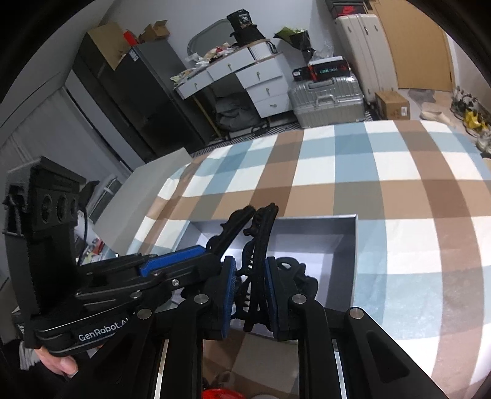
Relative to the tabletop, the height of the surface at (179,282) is 0.102 metres.
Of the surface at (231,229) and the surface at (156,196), the surface at (231,229) is higher.
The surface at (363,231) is 0.000 metres above the tabletop.
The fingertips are 0.073 metres off the tabletop.
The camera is 0.182 metres above the tabletop.
